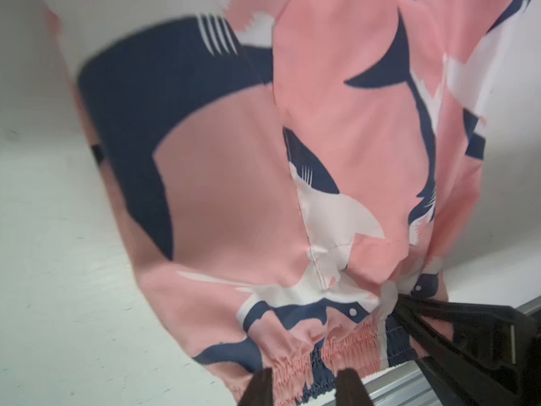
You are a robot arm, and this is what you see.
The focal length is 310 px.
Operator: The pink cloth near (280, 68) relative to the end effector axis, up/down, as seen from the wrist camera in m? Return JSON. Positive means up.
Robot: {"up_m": 0.077}
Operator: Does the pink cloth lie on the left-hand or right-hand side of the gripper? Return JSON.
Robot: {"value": "left"}
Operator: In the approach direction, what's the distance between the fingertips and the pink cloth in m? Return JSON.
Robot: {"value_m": 0.096}
